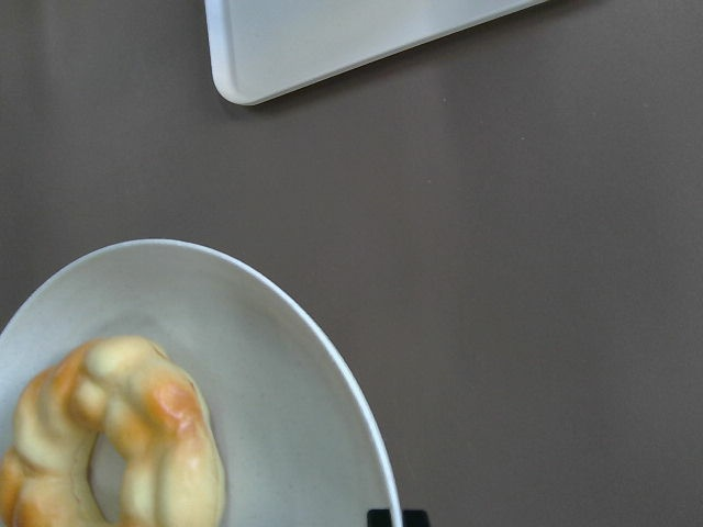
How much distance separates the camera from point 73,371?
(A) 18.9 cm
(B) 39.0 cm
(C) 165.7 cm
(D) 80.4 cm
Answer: (A) 18.9 cm
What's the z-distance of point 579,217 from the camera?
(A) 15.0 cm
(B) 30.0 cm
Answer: (B) 30.0 cm
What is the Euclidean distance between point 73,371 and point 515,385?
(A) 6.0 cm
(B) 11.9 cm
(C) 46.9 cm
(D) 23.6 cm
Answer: (D) 23.6 cm
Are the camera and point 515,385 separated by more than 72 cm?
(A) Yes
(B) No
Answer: (B) No
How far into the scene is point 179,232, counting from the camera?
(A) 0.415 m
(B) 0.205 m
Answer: (A) 0.415 m
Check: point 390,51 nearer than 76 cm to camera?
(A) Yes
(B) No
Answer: (A) Yes
